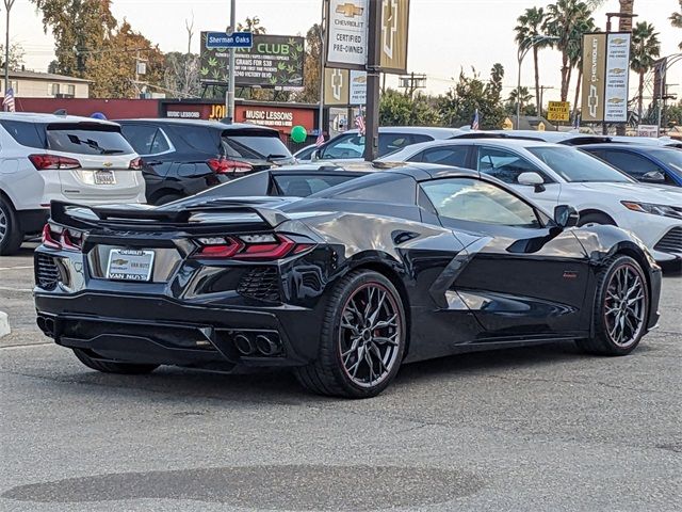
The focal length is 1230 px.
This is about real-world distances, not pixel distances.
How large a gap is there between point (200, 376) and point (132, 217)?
1.25 meters

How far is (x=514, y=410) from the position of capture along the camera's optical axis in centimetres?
650

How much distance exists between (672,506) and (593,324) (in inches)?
135

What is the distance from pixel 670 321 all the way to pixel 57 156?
305 inches

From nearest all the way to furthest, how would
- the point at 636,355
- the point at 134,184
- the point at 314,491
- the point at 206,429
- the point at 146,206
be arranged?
the point at 314,491
the point at 206,429
the point at 146,206
the point at 636,355
the point at 134,184

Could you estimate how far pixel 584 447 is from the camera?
5652 millimetres

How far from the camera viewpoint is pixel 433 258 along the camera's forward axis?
7066mm

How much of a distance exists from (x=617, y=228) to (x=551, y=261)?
94cm

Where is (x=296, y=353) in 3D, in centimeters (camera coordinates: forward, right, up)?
(634, -23, -50)

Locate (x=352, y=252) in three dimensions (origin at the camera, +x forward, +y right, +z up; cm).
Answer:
(657, 6, 2)

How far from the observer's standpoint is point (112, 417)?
622 cm

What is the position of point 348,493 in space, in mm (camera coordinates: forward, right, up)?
(4852, 31, -934)

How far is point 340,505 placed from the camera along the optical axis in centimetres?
469

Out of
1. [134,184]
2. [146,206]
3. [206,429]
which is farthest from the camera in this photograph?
[134,184]

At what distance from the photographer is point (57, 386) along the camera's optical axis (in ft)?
23.1

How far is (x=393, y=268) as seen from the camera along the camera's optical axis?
683 cm

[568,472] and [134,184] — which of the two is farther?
[134,184]

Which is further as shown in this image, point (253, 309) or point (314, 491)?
point (253, 309)

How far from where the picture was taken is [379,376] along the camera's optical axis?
6.77 m

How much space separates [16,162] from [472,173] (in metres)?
8.24

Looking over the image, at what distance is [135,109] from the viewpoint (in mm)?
56656

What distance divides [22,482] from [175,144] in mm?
12913
